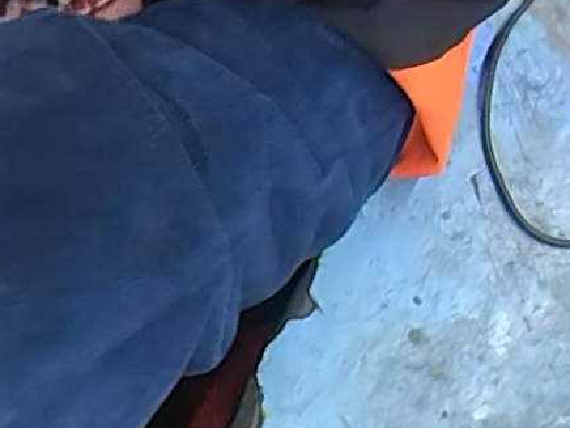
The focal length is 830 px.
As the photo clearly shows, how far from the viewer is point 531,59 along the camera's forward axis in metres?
0.329

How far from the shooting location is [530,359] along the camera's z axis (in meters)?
0.308

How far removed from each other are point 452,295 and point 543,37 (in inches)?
4.55

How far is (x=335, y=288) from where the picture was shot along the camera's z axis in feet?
1.018

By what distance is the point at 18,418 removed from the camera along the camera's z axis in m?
0.141

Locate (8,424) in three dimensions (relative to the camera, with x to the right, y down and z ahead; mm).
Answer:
(-43, 33, 139)

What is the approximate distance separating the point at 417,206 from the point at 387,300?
3.8cm

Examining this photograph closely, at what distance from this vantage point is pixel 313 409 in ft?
0.990

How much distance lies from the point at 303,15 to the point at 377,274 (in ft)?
0.377

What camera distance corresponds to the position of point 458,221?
31.7 cm

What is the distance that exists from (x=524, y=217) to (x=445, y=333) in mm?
55

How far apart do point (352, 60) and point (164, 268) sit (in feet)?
0.350

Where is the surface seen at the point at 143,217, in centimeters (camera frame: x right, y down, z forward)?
(-2.7, 0.1, 16.5)

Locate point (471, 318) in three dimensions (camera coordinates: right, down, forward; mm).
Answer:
(70, 40, 308)

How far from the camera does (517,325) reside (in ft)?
1.019

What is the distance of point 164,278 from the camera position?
0.166 m

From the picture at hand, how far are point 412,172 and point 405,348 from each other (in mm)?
66

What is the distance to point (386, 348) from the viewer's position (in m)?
0.309
